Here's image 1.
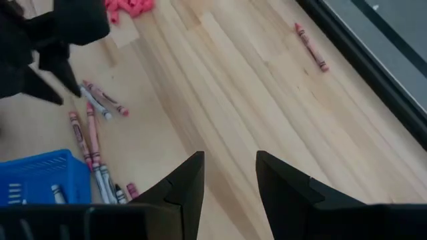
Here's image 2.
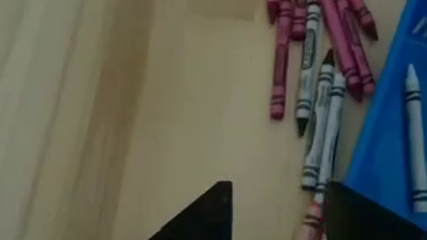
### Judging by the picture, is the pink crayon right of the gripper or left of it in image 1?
left

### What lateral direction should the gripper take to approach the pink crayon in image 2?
right

